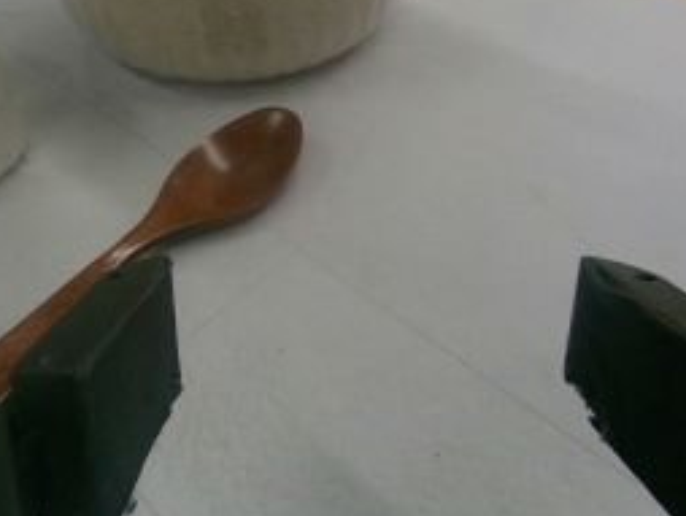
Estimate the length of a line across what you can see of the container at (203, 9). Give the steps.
Actual size ≈ 14.5 cm
Edge pixels: (68, 9), (384, 9)
Size in pixels = 384 - 68 = 316 px
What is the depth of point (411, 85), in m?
0.283
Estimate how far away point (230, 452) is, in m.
0.166
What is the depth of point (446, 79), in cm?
28.6
